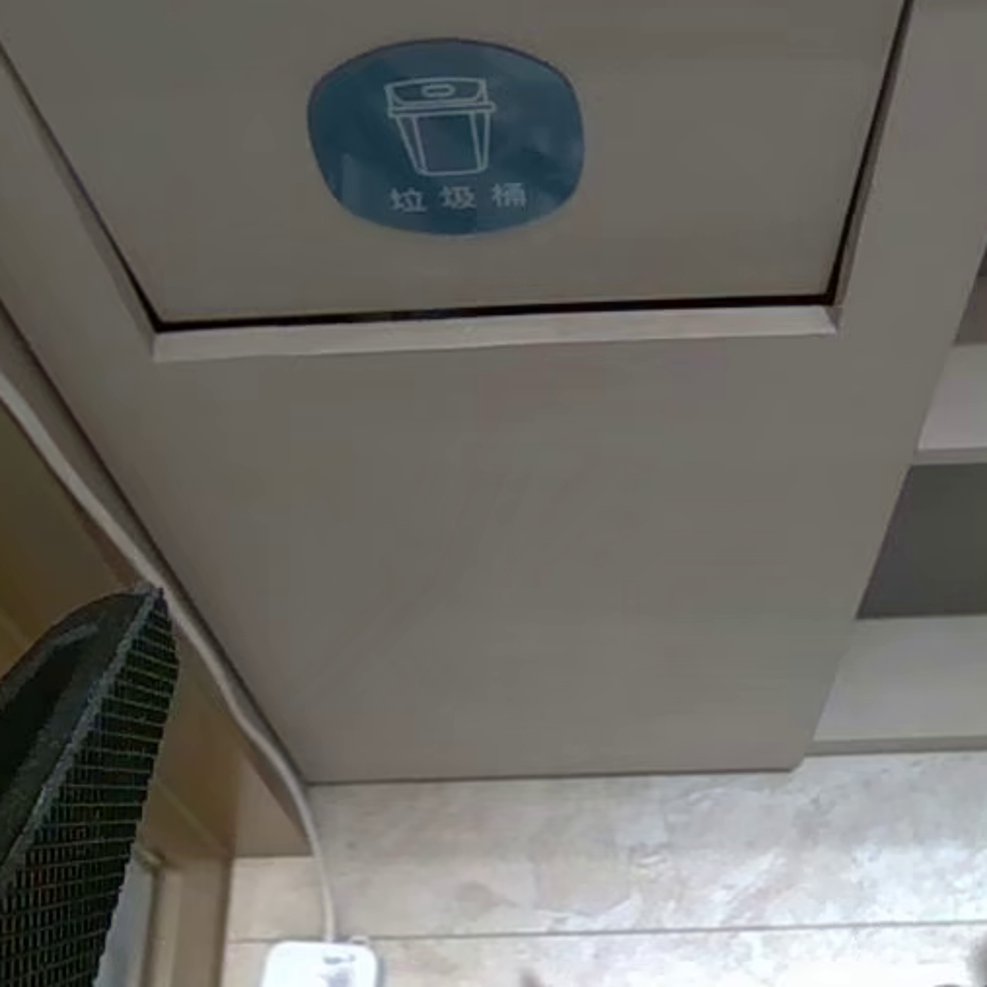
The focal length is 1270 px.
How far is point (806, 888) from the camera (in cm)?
100.3
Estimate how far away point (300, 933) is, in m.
1.02
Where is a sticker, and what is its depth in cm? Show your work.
Location: (438, 117)
Endpoints: (310, 138), (581, 138)
Size in pixels = 581 - 310 = 271 px
Actual size ≈ 9.6 cm
Depth = focal length · actual size / size in pixels = 1270 · 9.6 / 271 = 45.0 cm
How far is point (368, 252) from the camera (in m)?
0.50
